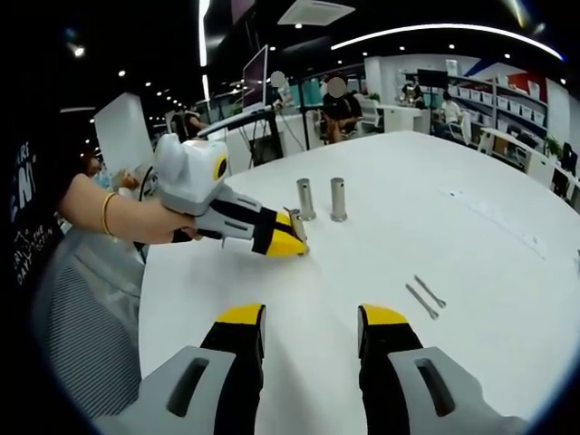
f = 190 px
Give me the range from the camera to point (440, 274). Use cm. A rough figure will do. 18 cm.
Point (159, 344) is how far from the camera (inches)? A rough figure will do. 6 in from the camera.
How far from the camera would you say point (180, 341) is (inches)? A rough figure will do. Maybe 6 in.
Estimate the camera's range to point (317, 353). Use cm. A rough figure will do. The camera is 14 cm from point (317, 353).
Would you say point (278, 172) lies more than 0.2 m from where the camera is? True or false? true
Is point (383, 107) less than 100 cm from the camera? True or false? false
